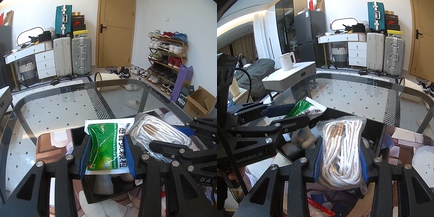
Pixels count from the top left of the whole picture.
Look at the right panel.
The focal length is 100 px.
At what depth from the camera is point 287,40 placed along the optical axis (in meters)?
2.189

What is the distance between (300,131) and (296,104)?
4.9cm

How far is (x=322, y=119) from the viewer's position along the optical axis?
0.707 feet

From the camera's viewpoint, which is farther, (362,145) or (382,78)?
(382,78)

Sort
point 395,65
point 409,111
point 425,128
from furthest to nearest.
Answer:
1. point 395,65
2. point 409,111
3. point 425,128

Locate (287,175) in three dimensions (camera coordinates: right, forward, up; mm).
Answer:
(-32, 64, -51)

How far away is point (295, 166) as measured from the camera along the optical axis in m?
0.069

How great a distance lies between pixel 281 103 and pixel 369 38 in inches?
65.88

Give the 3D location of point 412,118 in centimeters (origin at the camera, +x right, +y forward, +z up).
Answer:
(26.3, 22.8, -2.6)

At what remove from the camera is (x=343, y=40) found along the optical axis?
154.0 centimetres

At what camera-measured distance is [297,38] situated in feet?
6.396

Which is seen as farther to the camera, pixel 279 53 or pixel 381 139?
pixel 279 53

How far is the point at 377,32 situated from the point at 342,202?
1932 millimetres

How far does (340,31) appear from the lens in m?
1.531

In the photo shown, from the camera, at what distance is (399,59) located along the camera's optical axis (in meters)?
1.177

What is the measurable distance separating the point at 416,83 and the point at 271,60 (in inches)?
106.69

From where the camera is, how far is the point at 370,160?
0.071 m
